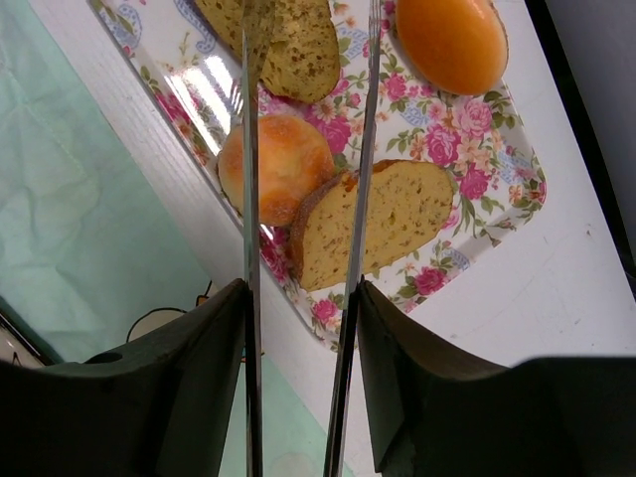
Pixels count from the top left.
Tell me the distance from the viewpoint to the peach-coloured fruit @ <284, 164>. In millimeters, please. Answer in a sentence.
Answer:
The peach-coloured fruit @ <284, 164> sits about 216 millimetres away.
Can you tell how far the speckled olive-brown loaf @ <287, 39> is from the camera? In millimeters, please. Tell me briefly.
Answer:
Somewhere near 215 millimetres.
How far off is the tan wedge slice @ <388, 214> from whoever took this picture? In millimeters, please. Answer in a sentence.
Answer:
The depth is 232 millimetres.
I want to know how far the floral tray @ <477, 150> is from the camera. In millimeters, please. Answer in a sentence.
Answer:
I'd say 293 millimetres.
Under 95 millimetres from the camera, the round orange fruit @ <452, 39>? (Y/N)
Answer:
N
Along the viewing direction, how far away is the surface at <186, 76>? In millimeters, please. Tell me briefly.
Answer:
Depth: 229 millimetres.
